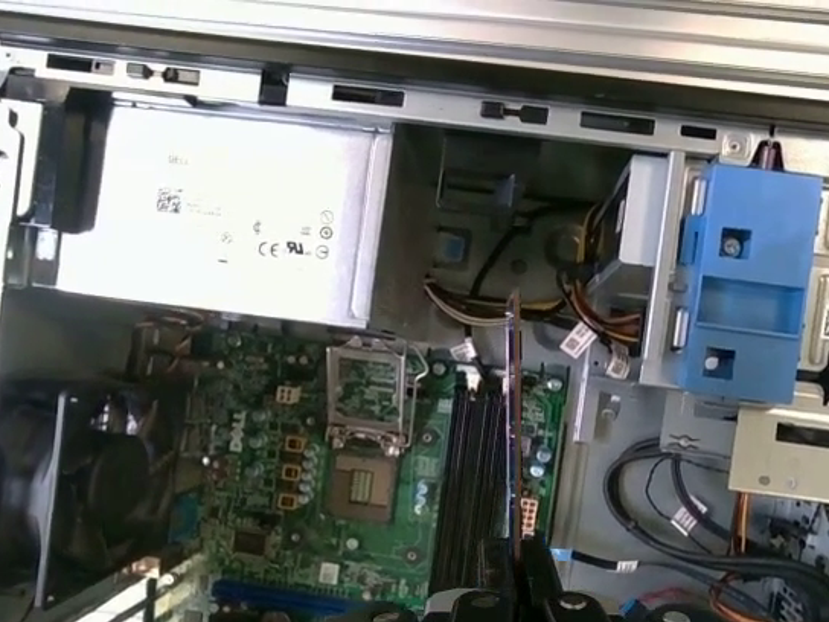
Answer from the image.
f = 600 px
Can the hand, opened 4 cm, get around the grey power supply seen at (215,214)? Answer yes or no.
No.
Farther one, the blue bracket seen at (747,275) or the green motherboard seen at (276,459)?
The green motherboard.
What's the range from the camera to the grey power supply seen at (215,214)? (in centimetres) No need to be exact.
24 cm.
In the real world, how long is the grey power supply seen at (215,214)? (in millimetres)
109 mm.
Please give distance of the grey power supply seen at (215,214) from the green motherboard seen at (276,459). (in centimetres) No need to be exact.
19 cm.
